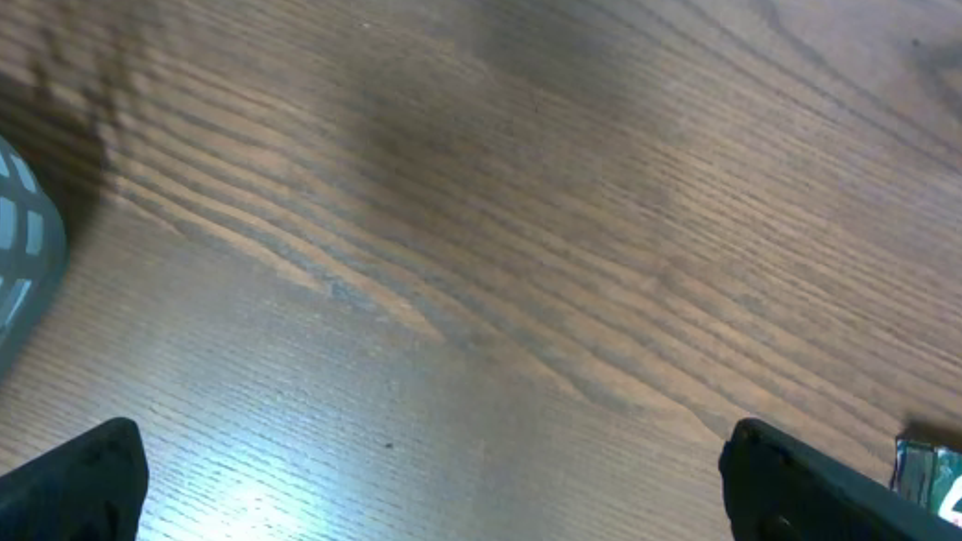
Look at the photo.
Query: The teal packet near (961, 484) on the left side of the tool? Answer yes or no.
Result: no
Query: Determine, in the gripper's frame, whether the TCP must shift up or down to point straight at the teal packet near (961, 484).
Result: down
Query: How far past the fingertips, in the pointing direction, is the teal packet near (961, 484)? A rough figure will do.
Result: 0.14 m
